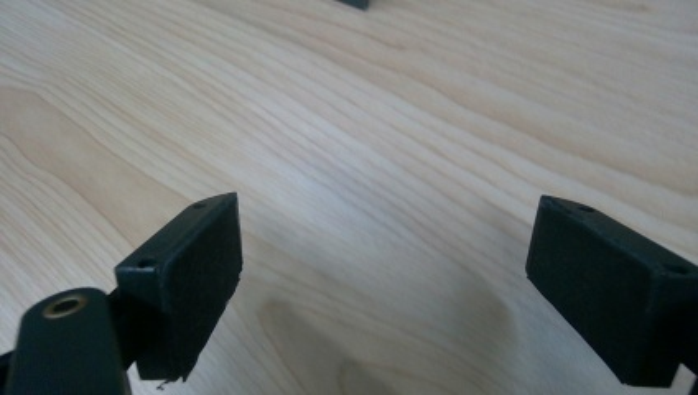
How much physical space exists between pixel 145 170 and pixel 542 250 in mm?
144

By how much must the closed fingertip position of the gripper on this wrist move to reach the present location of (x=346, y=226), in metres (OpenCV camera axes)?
(-0.010, 0.004, 0.017)

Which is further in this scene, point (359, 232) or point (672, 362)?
point (359, 232)

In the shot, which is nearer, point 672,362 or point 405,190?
point 672,362

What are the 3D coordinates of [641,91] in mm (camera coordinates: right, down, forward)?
(130, -47, 157)

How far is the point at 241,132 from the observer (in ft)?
0.500

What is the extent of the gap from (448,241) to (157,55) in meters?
0.166

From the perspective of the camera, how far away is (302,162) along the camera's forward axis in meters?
0.144

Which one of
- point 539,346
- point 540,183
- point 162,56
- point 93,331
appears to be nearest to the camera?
point 93,331

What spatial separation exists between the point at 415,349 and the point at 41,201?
150mm

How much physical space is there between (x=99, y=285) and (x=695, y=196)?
0.215 meters

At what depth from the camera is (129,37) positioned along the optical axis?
0.186 metres

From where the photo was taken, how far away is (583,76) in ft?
0.535

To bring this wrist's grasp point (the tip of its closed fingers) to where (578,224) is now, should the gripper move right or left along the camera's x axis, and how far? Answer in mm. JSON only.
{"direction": "right", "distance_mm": 40}

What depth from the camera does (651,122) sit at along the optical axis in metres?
0.148

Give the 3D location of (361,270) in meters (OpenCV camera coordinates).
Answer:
(0.004, 0.025, 0.121)

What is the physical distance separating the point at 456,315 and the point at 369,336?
2.8 cm

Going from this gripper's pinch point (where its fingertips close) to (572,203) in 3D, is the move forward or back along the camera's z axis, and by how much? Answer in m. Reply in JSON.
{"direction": "back", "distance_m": 0.027}

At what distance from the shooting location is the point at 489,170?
0.457ft

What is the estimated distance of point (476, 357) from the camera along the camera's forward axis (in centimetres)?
10.7

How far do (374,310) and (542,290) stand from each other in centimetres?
5.0

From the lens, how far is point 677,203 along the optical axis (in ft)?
0.427

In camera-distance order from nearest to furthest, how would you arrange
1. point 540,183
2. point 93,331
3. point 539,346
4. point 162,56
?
1. point 93,331
2. point 539,346
3. point 540,183
4. point 162,56

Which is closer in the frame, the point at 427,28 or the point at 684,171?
the point at 684,171

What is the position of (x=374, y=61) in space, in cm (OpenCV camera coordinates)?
(1.3, -6.5, 17.1)

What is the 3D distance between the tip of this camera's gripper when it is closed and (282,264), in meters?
0.037

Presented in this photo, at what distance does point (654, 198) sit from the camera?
0.131 m
